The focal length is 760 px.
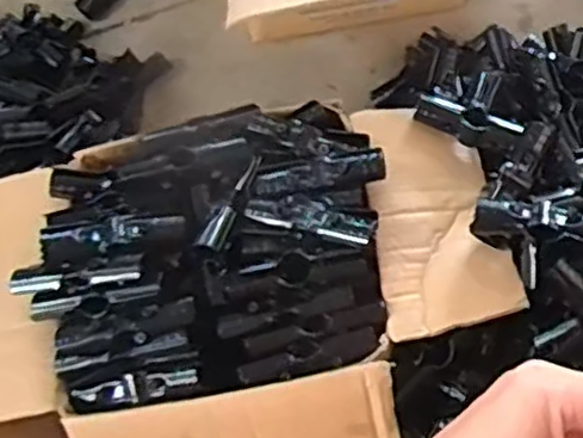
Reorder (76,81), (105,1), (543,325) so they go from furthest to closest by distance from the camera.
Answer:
1. (105,1)
2. (76,81)
3. (543,325)

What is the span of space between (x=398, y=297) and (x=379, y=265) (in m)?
0.04

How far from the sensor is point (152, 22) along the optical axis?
3.769 ft

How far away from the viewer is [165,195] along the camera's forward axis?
793 millimetres

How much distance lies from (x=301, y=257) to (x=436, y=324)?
14.4cm

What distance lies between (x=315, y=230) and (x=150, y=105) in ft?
1.45

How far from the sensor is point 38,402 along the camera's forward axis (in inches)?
30.27

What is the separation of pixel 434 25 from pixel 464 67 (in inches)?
5.60

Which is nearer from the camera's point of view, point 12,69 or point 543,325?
point 543,325

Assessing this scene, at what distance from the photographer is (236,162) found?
80.2 cm

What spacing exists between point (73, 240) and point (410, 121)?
36.2 centimetres

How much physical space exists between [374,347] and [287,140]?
0.23 m

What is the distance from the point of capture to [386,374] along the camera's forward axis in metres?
0.72

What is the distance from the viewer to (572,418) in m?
0.30

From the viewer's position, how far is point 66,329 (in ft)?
2.49

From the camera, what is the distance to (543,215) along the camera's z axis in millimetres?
702

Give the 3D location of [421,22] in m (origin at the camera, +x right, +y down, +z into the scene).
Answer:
(0.178, -0.270, 1.020)

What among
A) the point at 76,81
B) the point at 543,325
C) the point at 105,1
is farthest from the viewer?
the point at 105,1

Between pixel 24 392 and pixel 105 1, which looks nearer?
pixel 24 392

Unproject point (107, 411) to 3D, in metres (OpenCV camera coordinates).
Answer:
(-0.165, 0.175, 0.760)

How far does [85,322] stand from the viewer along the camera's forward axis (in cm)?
75.5

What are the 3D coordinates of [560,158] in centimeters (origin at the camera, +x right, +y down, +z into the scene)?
(27.2, -6.0, 74.2)

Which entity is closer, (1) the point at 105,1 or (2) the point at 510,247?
(2) the point at 510,247
